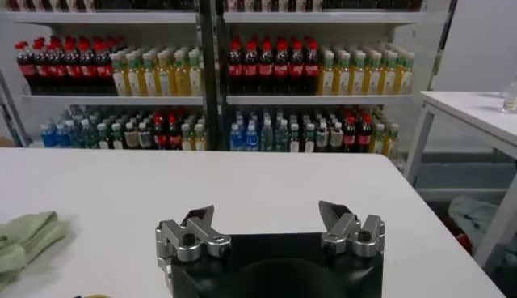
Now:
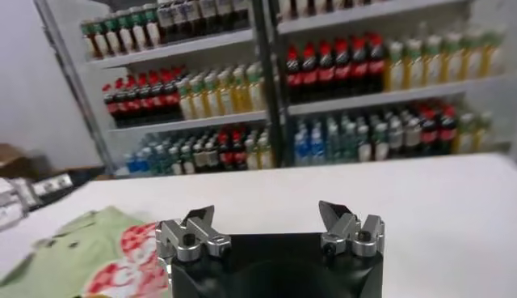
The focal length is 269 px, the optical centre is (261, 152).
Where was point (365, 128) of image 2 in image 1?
[296, 126]
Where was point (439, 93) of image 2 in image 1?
[361, 103]
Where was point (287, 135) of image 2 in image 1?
[223, 124]
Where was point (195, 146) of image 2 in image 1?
[127, 125]
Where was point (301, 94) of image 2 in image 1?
[241, 85]
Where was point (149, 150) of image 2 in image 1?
[72, 123]
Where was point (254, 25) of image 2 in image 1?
[198, 9]
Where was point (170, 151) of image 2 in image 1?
[98, 126]
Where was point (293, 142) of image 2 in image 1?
[229, 132]
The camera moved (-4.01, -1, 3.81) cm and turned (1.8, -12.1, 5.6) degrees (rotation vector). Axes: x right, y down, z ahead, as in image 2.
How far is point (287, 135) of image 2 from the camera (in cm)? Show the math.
Match in image 1: (223, 124)
Lens distortion: small
Corrected for the turn = (223, 124) rotated by (-1.8, 12.1, -5.6) degrees = (278, 134)
Disparity in x = 278 - 287 = -9 px, too small to triangulate
Depth ~ 127.2 cm
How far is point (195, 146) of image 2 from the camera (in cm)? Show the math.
Match in image 1: (127, 125)
Lens distortion: small
Corrected for the turn = (127, 125) rotated by (-1.8, 12.1, -5.6) degrees = (191, 145)
Disparity in x = 191 - 195 = -4 px, too small to triangulate
Depth ~ 144.0 cm
